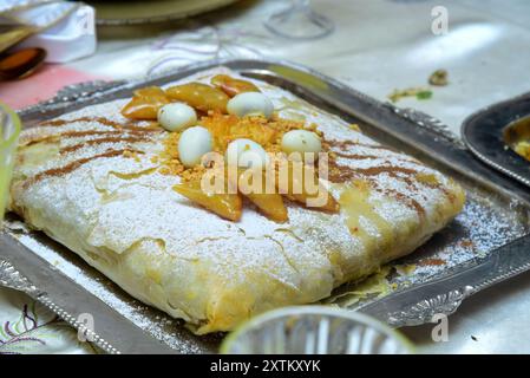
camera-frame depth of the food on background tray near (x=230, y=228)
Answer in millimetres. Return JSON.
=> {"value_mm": 879}
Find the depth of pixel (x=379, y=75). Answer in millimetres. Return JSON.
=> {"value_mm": 1306}
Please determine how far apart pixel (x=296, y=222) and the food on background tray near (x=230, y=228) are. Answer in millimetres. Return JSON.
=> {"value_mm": 49}
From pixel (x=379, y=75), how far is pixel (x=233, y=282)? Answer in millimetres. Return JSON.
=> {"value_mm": 517}
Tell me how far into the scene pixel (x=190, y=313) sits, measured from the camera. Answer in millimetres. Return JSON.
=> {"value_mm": 848}
